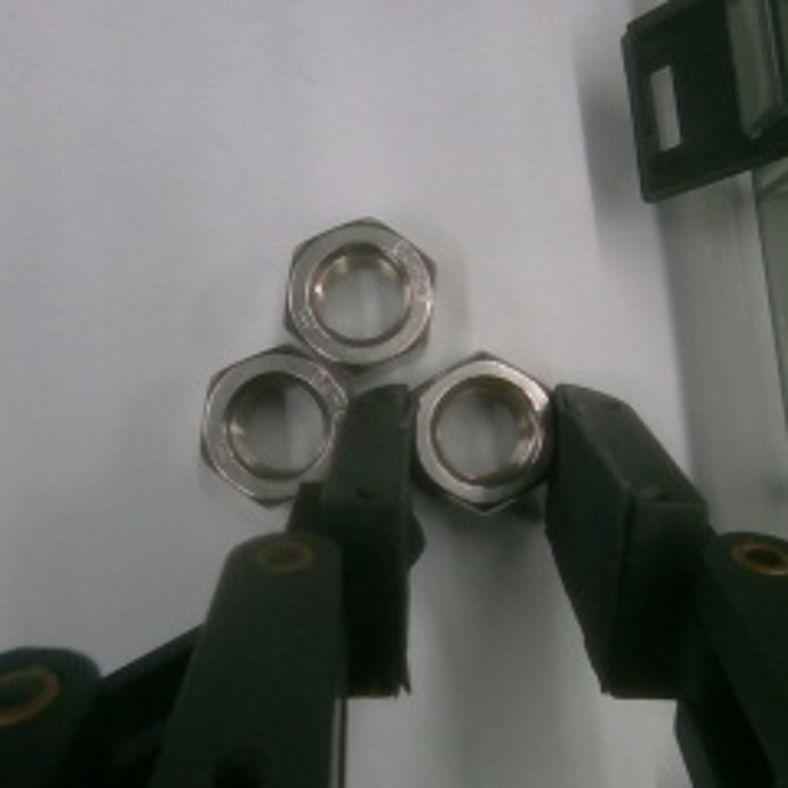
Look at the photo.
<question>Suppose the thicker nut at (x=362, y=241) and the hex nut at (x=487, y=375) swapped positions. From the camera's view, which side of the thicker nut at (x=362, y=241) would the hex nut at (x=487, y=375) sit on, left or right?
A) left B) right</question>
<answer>A</answer>
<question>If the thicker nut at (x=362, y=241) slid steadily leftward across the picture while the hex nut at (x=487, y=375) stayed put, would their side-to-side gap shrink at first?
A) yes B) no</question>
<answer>B</answer>
